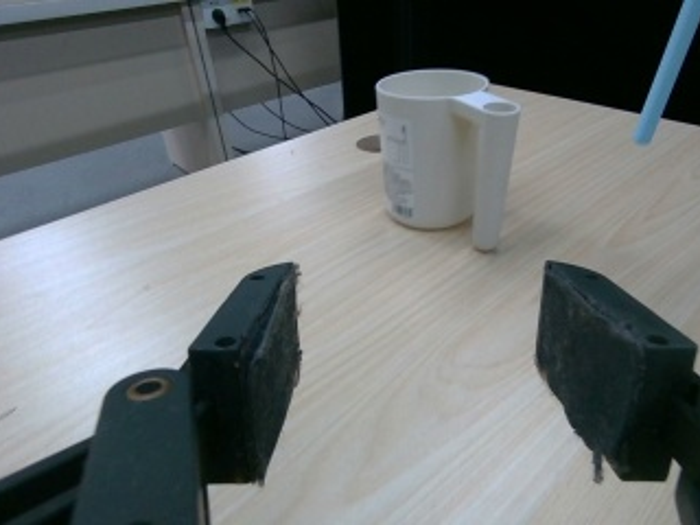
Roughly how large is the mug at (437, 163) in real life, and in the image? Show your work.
Real size ~ 11.6 cm
Edges: (426, 228), (454, 70)
Size in pixels = sqrt((454 - 426)**2 + (228 - 70)**2) = 160 px
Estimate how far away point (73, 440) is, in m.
0.22
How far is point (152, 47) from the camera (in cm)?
132.2
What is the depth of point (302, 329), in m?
0.27
